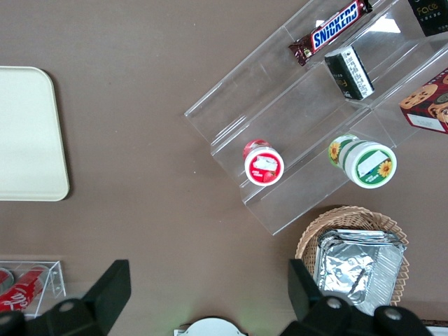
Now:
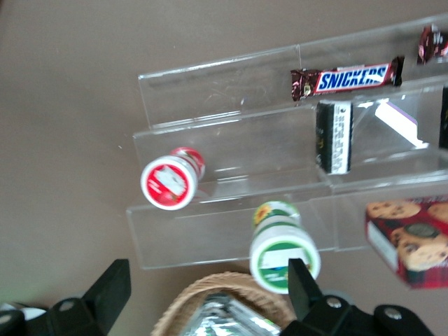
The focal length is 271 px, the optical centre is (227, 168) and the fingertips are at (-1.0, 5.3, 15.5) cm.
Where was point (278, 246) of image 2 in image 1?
[363, 157]
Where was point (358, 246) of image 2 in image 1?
[408, 134]
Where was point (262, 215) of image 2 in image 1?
[335, 151]
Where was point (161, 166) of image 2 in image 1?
[255, 158]
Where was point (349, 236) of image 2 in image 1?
[397, 132]
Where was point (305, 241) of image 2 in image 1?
[378, 145]
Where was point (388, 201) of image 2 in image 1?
[412, 93]
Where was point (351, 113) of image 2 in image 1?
[354, 52]
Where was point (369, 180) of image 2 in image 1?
[392, 87]
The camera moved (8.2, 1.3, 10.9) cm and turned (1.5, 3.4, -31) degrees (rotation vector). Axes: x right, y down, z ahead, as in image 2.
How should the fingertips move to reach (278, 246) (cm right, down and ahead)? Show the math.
Match in image 1: (363, 157)
Lens distortion: small
With the camera's turn undone = (363, 157) rotated by (-1.5, -3.4, 31) degrees = (329, 230)
Parallax in x = 329 - 278 = 51 px
Pixels from centre = 329 - 227 = 102 px
Depth = (focal length * move right - pixels from centre * move ahead) / parallax = (271 * 8.2 - 102 * 10.9) / 51 = (2222.2 - 1111.8) / 51 = 1110.4 / 51 = 21.8 cm
Right of the camera = (x - centre x) * depth / focal length = (278 - 227) * 21.8 / 271 = 4.1 cm
Down from the camera = (y - centre y) * depth / focal length = (246 - 168) * 21.8 / 271 = 6.3 cm
Offset = (right, down, depth) - fingertips = (4.1, 6.3, 21.8) - (-1.0, 5.3, 15.5) = (5.1, 1.0, 6.3) cm
Between the fingers? no
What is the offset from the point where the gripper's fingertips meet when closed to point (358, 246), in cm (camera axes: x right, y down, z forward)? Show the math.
Match in image 1: (408, 134)
Lens distortion: small, but the parallax is too slight for a reliable depth
Depth by eye: about 30.0 cm
Right of the camera = (x - centre x) * depth / focal length = (358 - 227) * 30.0 / 271 = 14.5 cm
Down from the camera = (y - centre y) * depth / focal length = (246 - 168) * 30.0 / 271 = 8.6 cm
Offset = (right, down, depth) - fingertips = (14.5, 8.6, 30.0) - (-1.0, 5.3, 15.5) = (15.5, 3.3, 14.5) cm
Between the fingers? no
